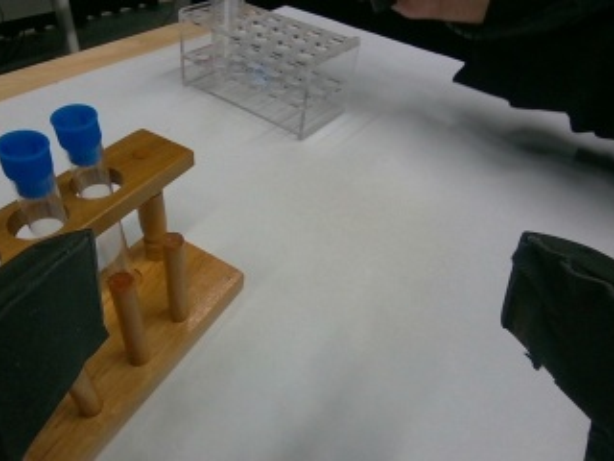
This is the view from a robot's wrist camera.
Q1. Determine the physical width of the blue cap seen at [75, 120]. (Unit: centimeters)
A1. 1.5

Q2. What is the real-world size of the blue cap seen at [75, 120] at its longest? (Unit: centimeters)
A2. 2.2

